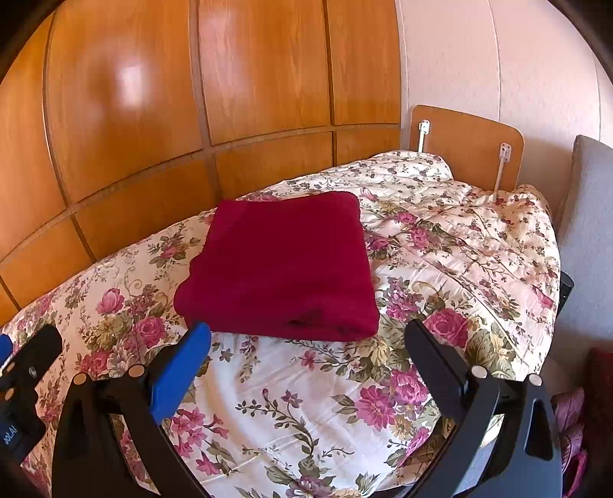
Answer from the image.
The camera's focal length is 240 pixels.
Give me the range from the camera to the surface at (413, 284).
28.8 cm.

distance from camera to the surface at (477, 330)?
20.2 cm.

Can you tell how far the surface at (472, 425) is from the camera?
3.9 cm.

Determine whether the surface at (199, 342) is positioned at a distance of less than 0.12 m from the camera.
Yes.

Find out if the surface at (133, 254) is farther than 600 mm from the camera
No.

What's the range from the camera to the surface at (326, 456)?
14.2 cm.

